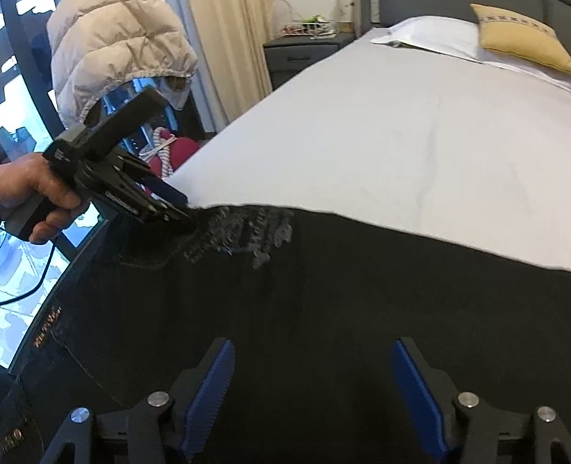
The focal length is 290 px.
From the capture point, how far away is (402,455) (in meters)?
0.121

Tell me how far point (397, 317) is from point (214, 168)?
316 millimetres

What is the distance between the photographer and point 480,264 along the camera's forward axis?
212 mm

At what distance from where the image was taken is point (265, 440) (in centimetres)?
14.3

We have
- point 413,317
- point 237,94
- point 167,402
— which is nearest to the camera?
point 167,402

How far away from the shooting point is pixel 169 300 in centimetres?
23.6

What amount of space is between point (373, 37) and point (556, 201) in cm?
112.4

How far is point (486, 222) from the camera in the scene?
25.3 cm

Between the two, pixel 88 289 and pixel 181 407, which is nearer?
pixel 181 407

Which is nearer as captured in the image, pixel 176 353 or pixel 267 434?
pixel 267 434

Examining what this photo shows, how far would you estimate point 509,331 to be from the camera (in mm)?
164

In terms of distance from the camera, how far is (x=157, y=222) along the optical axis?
12.02 inches

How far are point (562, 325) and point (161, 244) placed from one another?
382 mm

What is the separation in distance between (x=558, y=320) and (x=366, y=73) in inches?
26.20

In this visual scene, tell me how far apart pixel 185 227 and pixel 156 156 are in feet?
2.886

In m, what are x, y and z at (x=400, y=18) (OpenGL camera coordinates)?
(0.527, 1.094, -1.108)

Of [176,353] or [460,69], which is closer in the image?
[176,353]

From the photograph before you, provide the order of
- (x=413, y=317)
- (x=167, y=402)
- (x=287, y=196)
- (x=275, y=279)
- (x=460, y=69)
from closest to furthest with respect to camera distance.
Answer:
(x=167, y=402) < (x=413, y=317) < (x=275, y=279) < (x=287, y=196) < (x=460, y=69)

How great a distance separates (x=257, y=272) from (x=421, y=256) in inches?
5.40

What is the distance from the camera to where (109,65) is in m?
0.663

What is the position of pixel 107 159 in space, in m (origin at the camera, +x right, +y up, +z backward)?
(-0.193, 0.082, -0.270)

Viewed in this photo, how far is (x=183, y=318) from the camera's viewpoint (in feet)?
0.724

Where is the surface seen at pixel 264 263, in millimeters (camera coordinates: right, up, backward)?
(-17, -26, -244)
